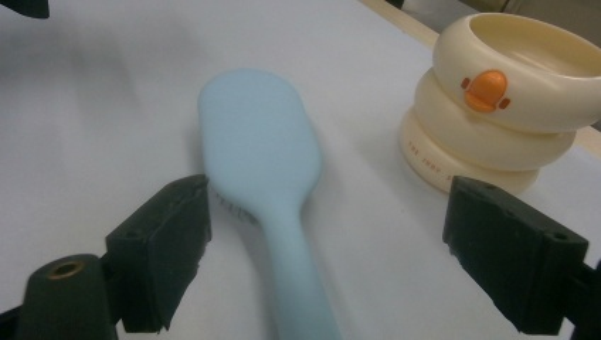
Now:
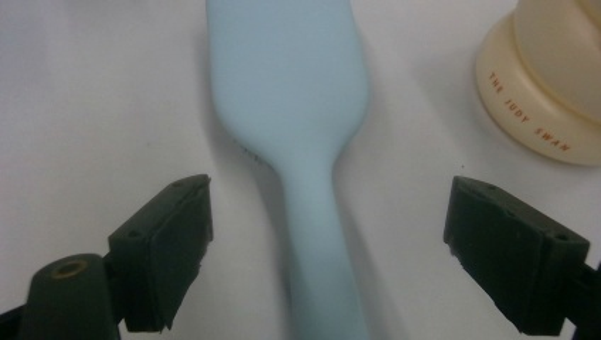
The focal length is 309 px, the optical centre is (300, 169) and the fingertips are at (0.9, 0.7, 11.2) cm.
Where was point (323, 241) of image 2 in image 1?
[299, 270]
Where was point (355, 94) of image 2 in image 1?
[311, 158]
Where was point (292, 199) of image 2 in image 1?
[271, 237]
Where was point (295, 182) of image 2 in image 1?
[272, 223]
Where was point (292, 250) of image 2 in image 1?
[274, 278]
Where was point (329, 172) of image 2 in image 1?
[298, 216]
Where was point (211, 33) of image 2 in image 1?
[203, 120]
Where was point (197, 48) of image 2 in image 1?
[188, 141]
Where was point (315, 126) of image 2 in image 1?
[283, 182]
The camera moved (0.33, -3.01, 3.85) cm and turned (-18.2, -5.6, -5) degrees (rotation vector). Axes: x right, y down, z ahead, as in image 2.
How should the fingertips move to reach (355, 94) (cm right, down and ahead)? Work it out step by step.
Match in image 1: (311, 158)
Lens distortion: small
Corrected for the turn = (311, 158) rotated by (18.2, 5.6, 5) degrees = (349, 57)
Disparity in y = 57 - 94 = -37 px
Pixels from centre = 57 - 169 = -112 px
Depth = (focal length × move down - pixels from centre × move ahead) / disparity = (309 × (-3.01) - (-112) × 3.85) / (-37) = (-930.09 - (-431.2)) / (-37) = -498.89 / (-37) = 13.5 cm
Right of the camera = (x - centre x) × depth / focal length = (355 - 300) × 13.5 / 309 = 2.4 cm
Down from the camera = (y - centre y) × depth / focal length = (94 - 169) × 13.5 / 309 = -3.3 cm
From the fingertips = (right, down, depth) - fingertips = (2.4, -3.3, 13.5) - (0.9, 0.7, 11.2) = (1.5, -4.0, 2.3) cm
Between the fingers? no
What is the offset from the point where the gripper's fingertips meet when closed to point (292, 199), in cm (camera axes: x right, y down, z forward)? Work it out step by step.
Match in image 1: (271, 237)
Lens distortion: small
Corrected for the turn = (271, 237) rotated by (18.2, 5.6, 5) degrees = (300, 136)
Disparity in y = 136 - 199 = -63 px
Pixels from centre = 136 - 169 = -33 px
Depth = (focal length × move down - pixels from centre × move ahead) / disparity = (309 × (-3.01) - (-33) × 3.85) / (-63) = (-930.09 - (-127.05)) / (-63) = -803.04 / (-63) = 12.7 cm
Right of the camera = (x - centre x) × depth / focal length = (292 - 300) × 12.7 / 309 = -0.3 cm
Down from the camera = (y - centre y) × depth / focal length = (199 - 169) × 12.7 / 309 = 1.2 cm
From the fingertips = (right, down, depth) - fingertips = (-0.3, 1.2, 12.7) - (0.9, 0.7, 11.2) = (-1.2, 0.5, 1.5) cm
Between the fingers? maybe
